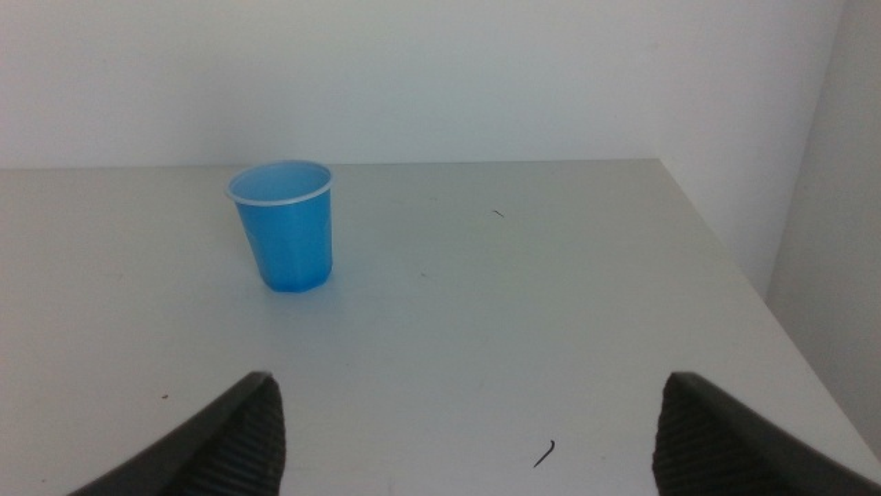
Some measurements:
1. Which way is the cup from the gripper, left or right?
Left.
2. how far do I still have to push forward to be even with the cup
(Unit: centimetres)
29.8 centimetres.
